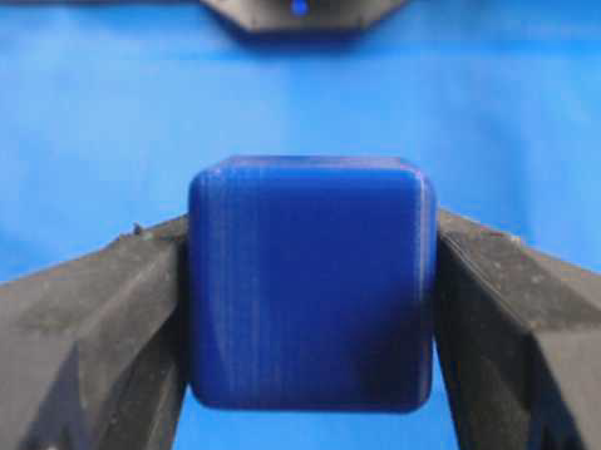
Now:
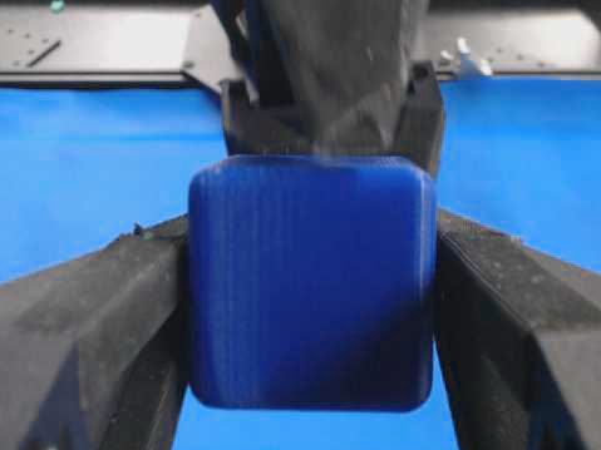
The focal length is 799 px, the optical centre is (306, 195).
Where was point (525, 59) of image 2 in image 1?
out of view
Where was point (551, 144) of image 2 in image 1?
[564, 60]
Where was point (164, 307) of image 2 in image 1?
on the gripper
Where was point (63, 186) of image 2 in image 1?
[60, 110]
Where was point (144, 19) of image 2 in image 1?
out of view
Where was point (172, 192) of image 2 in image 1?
[172, 116]
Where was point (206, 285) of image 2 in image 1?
moved
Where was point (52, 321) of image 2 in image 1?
on the gripper
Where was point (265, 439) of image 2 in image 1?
hidden
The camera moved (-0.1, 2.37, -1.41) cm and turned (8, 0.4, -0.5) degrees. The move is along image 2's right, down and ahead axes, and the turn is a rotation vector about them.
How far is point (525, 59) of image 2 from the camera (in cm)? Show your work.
Same point in image 1: out of view, so can't triangulate
Depth ≈ 69.0 cm
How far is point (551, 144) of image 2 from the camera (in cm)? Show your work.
Same point in image 1: (564, 60)
Lens distortion: small
Without the rotation = (564, 60) rotated by (-8, -0.4, 0.5) degrees = (555, 175)
Parallax in y = 175 - 144 = 31 px
Pixels from centre = 175 - 195 = -20 px
Depth = (focal length * move down - pixels from centre * move ahead) / parallax = (799 * 2.37 - (-20) * (-1.41)) / 31 = (1893.63 - 28.2) / 31 = 1865.43 / 31 = 60.2 cm
